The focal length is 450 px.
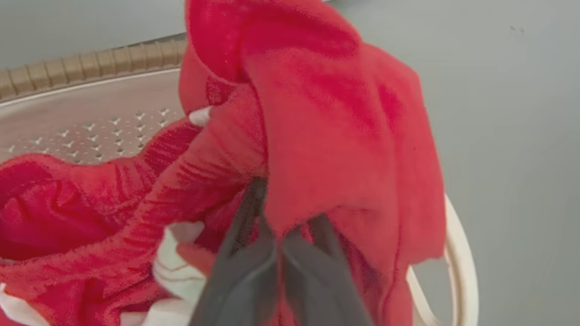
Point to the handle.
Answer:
(452, 301)

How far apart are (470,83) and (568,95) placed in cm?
12.6

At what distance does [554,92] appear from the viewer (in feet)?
1.585

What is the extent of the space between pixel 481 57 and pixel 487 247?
0.194m

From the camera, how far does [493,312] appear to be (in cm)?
40.7

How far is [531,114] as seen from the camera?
46.7 centimetres

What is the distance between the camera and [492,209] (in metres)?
0.429

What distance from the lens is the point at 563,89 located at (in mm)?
487

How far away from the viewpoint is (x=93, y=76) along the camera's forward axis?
0.201 m

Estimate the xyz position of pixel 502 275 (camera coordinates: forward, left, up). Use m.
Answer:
(0.418, -0.196, -0.105)

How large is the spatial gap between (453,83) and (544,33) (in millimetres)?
145

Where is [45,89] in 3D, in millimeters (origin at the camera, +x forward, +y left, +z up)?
(199, 108, 32)

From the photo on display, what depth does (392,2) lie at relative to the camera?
0.449 meters

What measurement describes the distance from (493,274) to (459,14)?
10.38 inches

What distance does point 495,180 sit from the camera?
438mm
